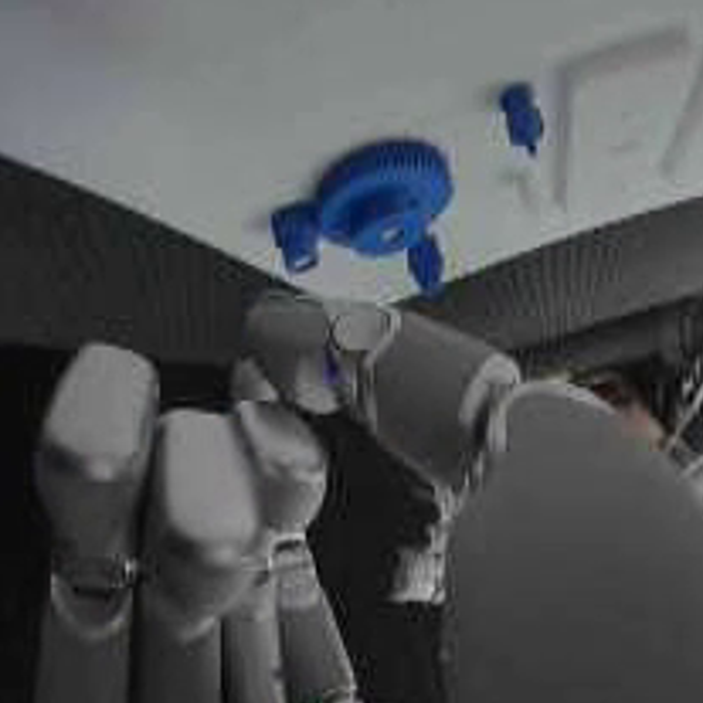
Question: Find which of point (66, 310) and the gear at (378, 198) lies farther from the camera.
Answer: Point (66, 310), it's more distant.

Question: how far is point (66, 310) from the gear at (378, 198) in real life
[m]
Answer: Roughly 0.172m.

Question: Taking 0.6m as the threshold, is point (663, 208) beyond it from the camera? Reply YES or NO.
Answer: NO

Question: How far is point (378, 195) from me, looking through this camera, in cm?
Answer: 18.5cm.

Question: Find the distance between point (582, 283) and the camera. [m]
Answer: 0.436m from the camera.

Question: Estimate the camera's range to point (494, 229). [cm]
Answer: Maybe 27.4cm.

